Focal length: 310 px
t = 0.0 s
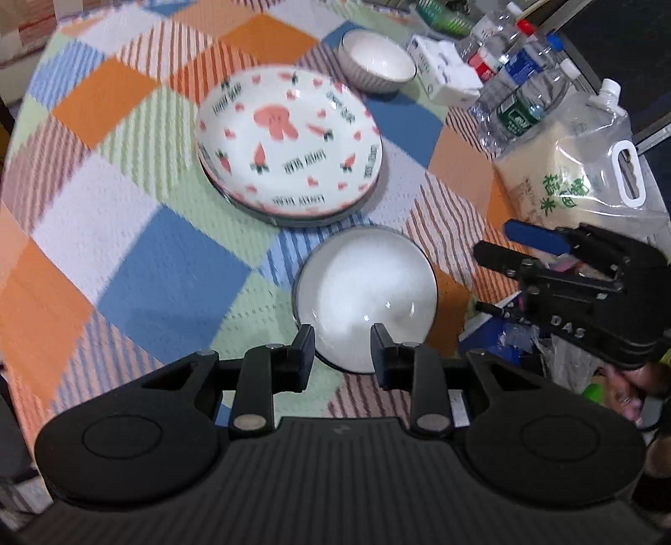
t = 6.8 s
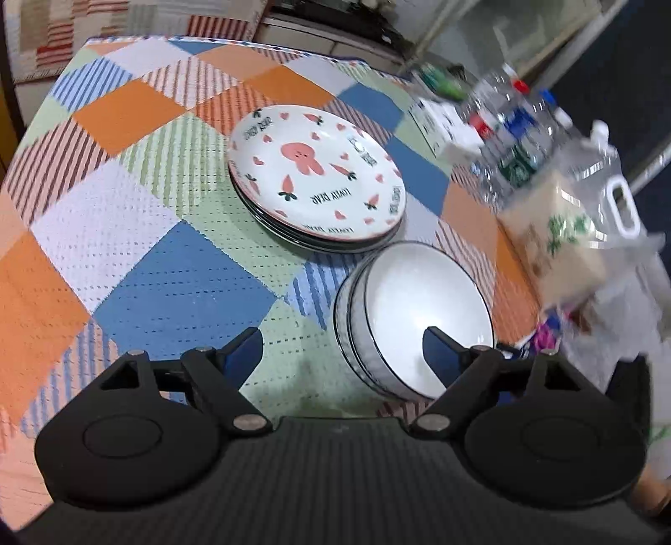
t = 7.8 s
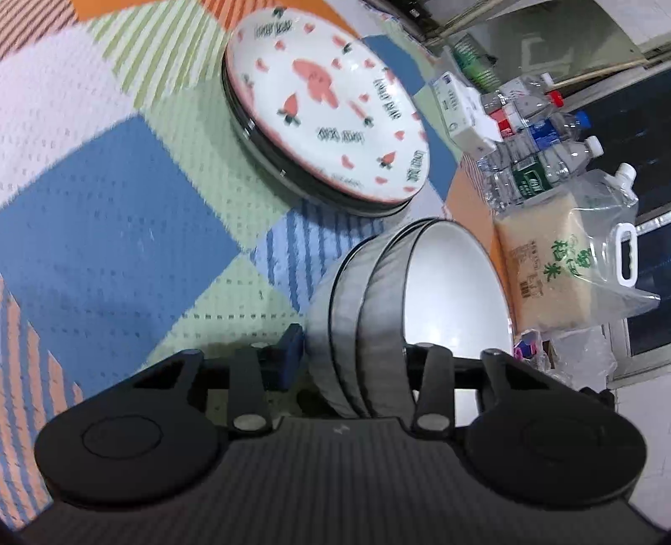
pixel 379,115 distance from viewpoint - 28.1 cm.
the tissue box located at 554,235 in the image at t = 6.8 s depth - 38.4 cm.
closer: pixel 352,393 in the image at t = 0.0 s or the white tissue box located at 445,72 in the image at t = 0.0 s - Pixel 352,393 in the image at t = 0.0 s.
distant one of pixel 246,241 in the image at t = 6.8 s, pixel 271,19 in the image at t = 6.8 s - Pixel 271,19 in the image at t = 6.8 s.
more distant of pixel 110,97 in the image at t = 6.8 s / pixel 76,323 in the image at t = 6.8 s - Pixel 110,97 in the image at t = 6.8 s.
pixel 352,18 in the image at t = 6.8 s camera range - 111.8 cm.
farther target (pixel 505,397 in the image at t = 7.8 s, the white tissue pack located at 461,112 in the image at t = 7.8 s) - The white tissue pack located at 461,112 in the image at t = 7.8 s.
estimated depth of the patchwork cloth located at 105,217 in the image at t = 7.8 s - 13.1 cm.
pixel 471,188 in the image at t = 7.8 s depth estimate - 44.9 cm.
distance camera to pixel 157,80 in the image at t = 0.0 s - 30.6 cm.
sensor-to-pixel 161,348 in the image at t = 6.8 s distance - 20.5 cm.
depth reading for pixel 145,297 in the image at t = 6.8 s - 21.8 cm.
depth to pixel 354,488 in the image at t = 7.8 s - 4.3 cm.
